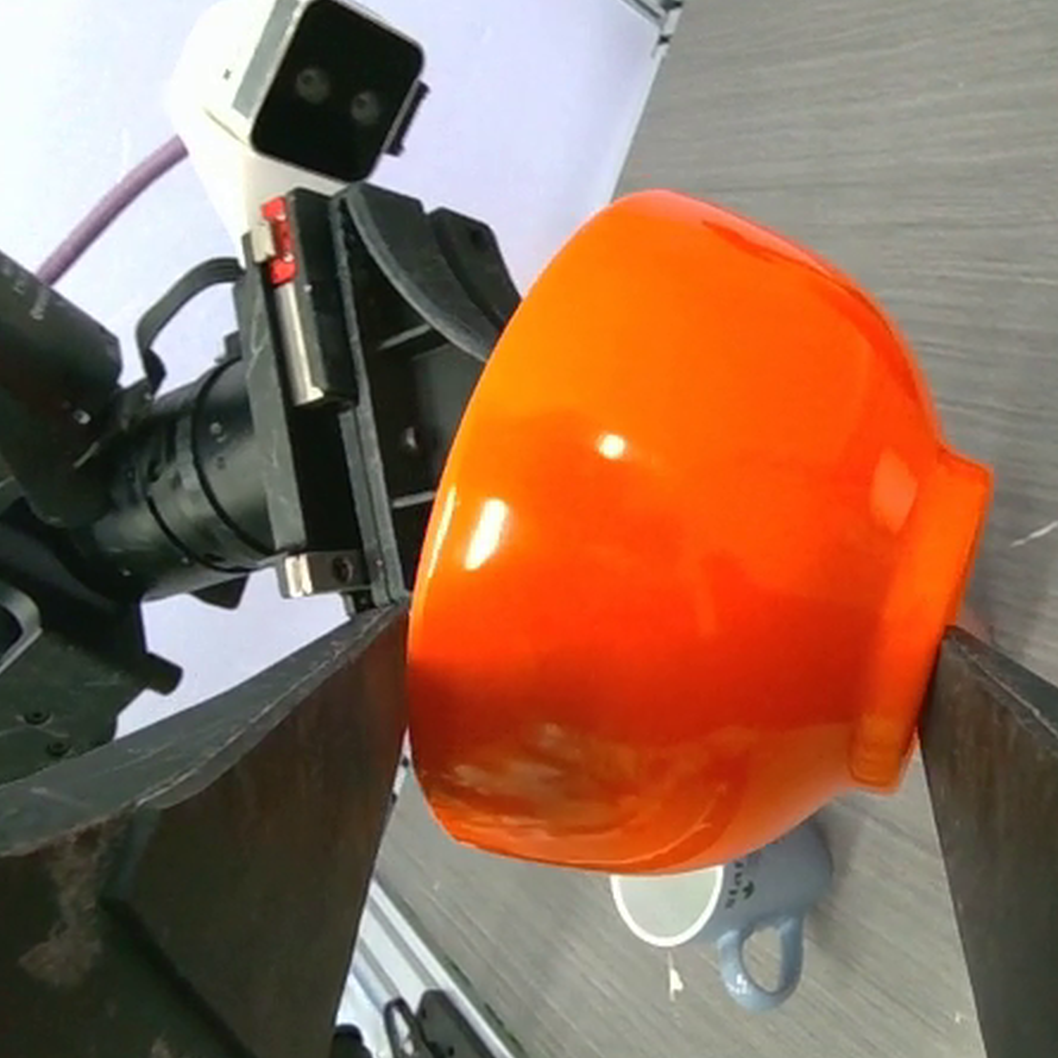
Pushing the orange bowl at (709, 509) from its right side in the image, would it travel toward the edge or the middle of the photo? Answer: The middle
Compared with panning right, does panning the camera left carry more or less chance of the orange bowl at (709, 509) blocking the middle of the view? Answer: Less
